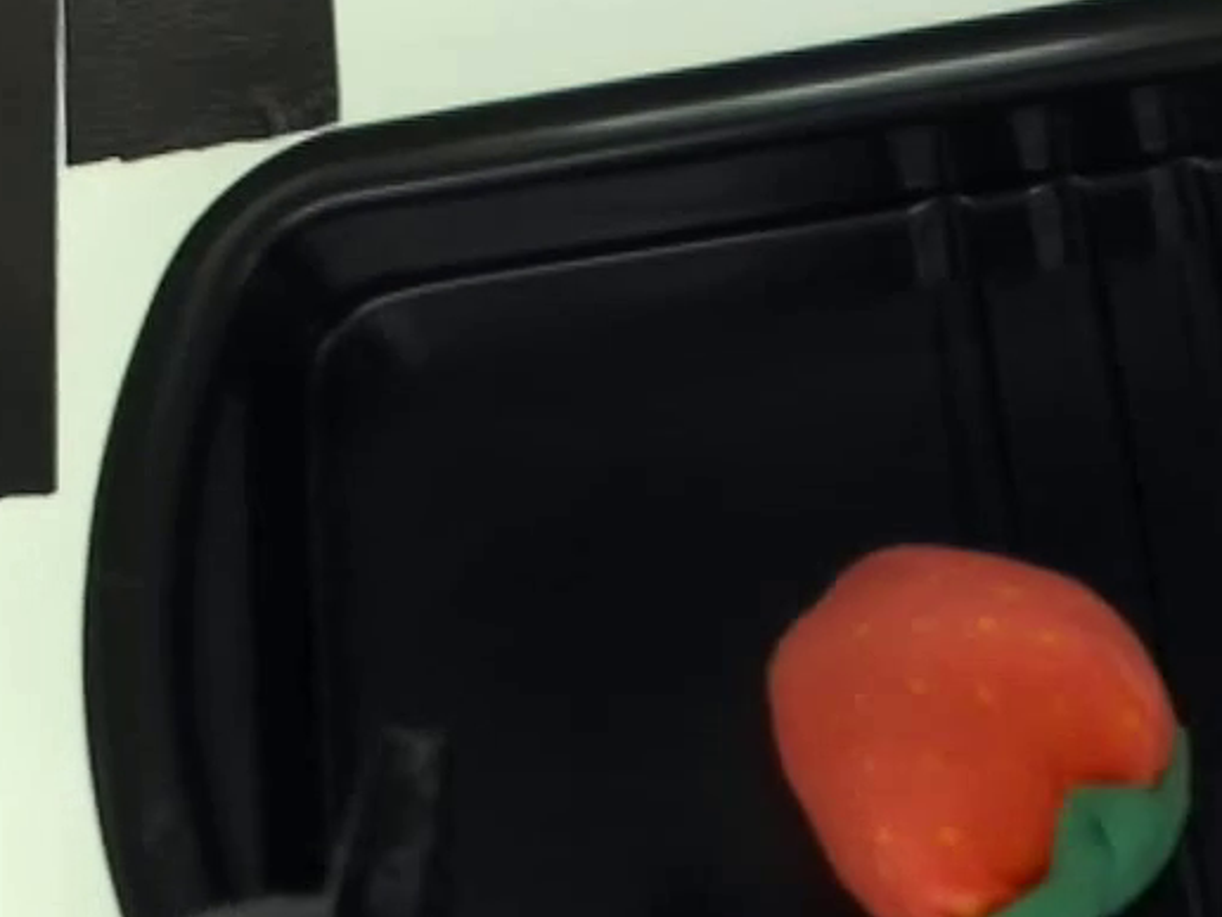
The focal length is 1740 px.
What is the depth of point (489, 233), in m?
0.260
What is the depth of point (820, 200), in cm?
25.8
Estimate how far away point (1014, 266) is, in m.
0.258
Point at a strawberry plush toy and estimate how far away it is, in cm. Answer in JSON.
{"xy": [965, 716], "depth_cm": 20.2}
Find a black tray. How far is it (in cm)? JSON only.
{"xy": [595, 470], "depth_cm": 26.4}
